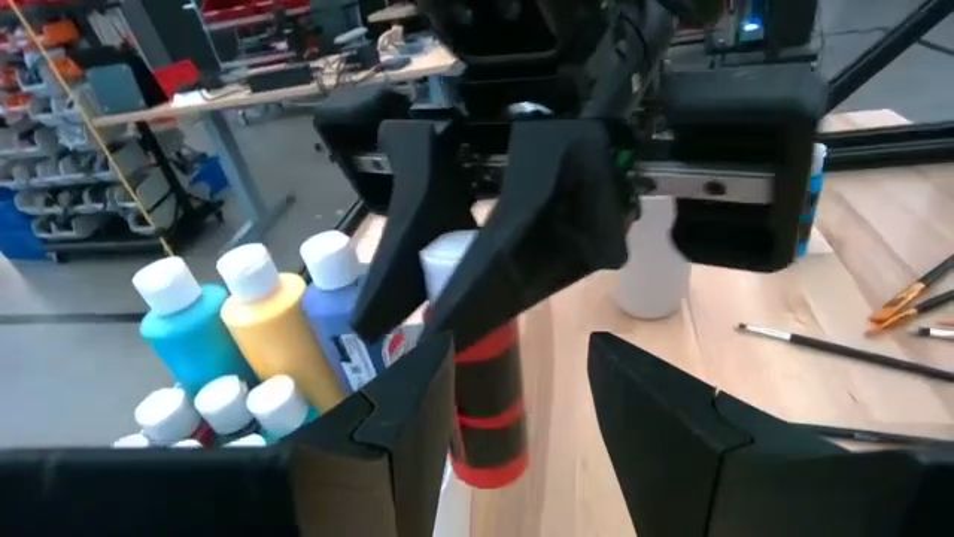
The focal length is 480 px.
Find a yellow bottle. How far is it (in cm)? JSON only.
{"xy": [263, 313], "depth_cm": 26.6}
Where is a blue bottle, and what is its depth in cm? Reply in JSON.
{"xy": [184, 330], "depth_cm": 27.0}
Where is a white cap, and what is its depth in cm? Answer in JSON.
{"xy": [167, 285], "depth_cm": 26.8}
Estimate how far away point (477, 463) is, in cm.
17.1
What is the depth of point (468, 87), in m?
0.180
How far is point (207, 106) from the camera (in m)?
1.970
